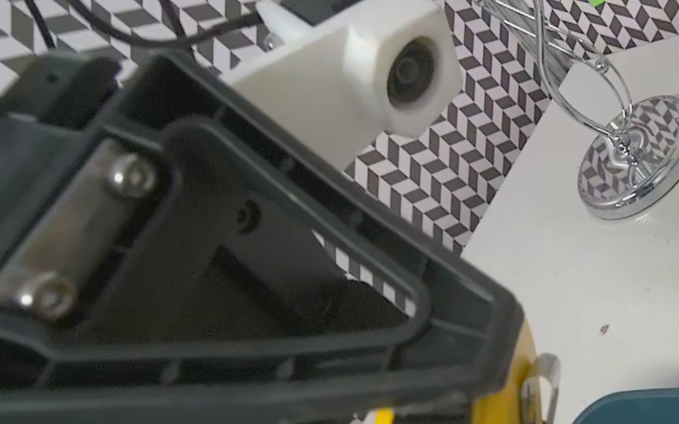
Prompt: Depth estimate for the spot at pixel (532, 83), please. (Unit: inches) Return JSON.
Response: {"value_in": 30.9}

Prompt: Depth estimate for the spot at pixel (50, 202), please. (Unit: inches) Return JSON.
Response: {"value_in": 4.0}

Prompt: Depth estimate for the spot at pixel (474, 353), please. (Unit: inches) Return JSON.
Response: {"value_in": 3.2}

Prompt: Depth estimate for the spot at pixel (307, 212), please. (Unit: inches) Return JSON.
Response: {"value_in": 3.8}

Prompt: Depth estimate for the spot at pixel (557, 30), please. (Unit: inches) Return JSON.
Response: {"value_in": 28.6}

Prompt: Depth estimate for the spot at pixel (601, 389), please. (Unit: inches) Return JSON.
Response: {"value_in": 15.6}

